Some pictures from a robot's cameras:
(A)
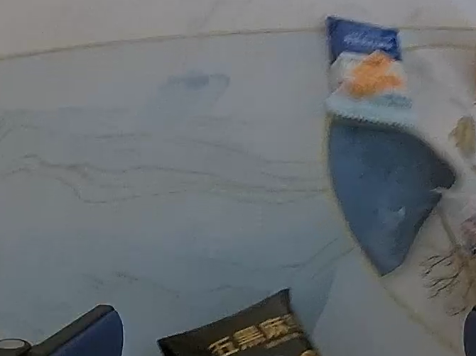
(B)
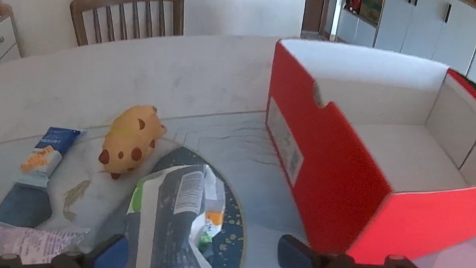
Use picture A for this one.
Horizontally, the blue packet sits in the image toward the right.
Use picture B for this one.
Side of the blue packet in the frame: left.
